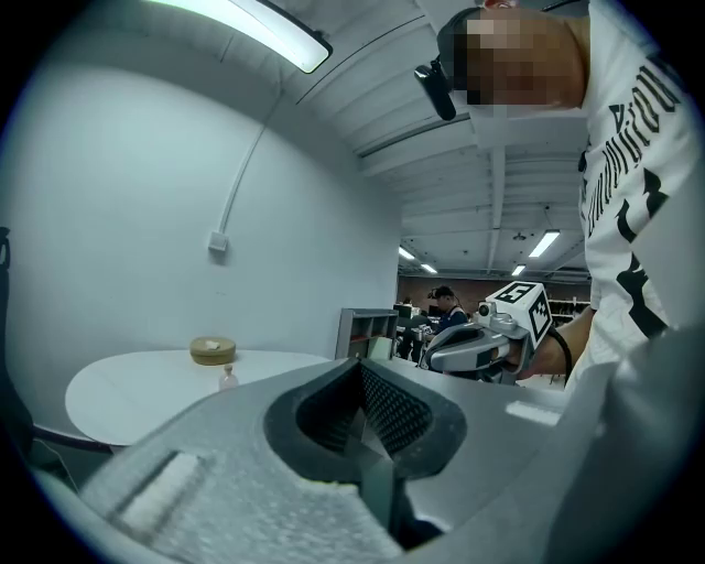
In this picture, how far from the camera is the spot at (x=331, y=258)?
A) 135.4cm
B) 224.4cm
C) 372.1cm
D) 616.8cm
A
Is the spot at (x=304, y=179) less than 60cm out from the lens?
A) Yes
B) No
B
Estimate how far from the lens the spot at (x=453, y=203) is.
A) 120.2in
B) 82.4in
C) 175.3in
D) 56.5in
B
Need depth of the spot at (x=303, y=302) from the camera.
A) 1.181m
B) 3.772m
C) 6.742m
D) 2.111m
A
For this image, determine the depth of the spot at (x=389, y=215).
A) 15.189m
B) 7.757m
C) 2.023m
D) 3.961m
C
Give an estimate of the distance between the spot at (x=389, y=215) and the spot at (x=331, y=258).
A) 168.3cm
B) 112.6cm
B
